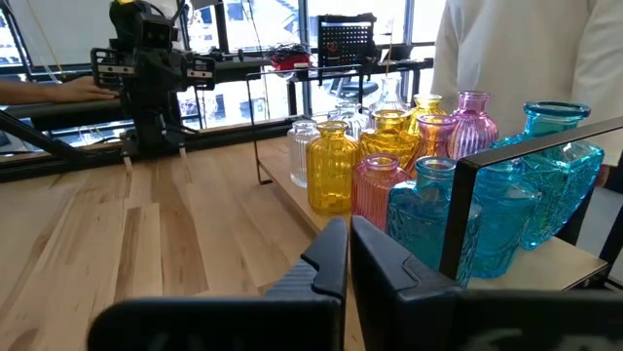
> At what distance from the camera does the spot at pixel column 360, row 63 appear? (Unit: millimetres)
It's about 2566 millimetres away.
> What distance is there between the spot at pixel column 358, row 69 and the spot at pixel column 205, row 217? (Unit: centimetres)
Looks like 239.1 centimetres.
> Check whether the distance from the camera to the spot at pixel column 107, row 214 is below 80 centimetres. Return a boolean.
true
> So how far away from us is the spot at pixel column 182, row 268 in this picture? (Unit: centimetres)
Estimated at 35.0 centimetres.
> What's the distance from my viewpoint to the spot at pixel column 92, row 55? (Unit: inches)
I'd estimate 17.8 inches.
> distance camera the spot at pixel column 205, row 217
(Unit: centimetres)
Somewhere near 44.6 centimetres.
